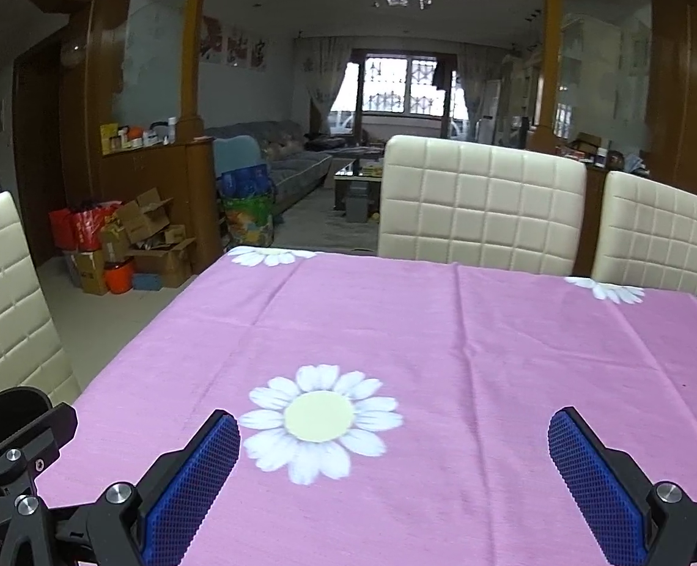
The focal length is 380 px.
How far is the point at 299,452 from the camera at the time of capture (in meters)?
0.272

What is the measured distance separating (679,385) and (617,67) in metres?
2.572

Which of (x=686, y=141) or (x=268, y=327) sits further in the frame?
(x=686, y=141)

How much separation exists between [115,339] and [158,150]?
3.792 feet

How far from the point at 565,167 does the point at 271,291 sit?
56.7 centimetres

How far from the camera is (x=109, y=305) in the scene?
79.22 inches

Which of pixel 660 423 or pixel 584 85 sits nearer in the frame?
pixel 660 423

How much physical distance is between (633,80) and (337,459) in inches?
105.65

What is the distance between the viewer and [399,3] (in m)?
3.293

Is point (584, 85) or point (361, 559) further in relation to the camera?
point (584, 85)

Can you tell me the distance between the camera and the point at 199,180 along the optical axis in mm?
2135

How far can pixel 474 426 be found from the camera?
29.2cm

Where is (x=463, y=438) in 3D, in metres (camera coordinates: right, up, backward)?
(0.092, -0.127, -0.281)

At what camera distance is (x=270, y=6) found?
3.579 metres

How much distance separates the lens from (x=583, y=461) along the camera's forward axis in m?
0.076

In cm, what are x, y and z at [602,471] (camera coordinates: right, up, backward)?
(5.9, -4.4, -6.6)

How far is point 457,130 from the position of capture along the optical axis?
5.173 metres

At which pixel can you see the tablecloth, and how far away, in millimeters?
(486, 348), 395 millimeters
